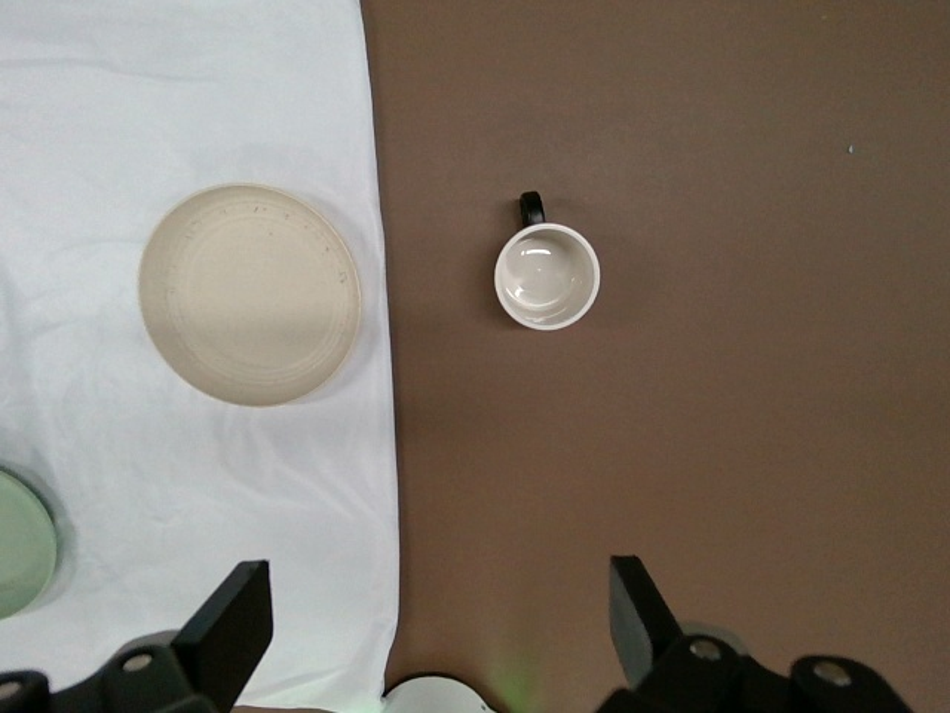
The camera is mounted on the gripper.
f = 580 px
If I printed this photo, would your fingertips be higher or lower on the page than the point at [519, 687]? Higher.
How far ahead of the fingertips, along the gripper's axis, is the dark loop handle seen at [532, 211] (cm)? About 40.1 cm.
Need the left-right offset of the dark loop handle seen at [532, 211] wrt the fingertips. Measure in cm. Right 6.5 cm.
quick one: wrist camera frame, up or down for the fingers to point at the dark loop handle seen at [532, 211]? Up.
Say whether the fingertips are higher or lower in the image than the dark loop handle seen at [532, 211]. Lower.
